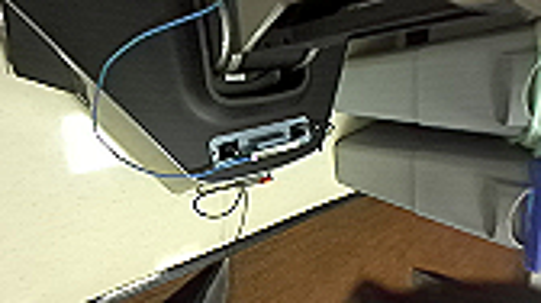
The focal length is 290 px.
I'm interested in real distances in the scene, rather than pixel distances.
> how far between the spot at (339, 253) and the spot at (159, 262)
Somewhere around 80.5 cm.
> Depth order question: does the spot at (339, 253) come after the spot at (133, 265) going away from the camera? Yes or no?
Yes.
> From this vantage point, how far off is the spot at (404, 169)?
Close to 97.5 cm.
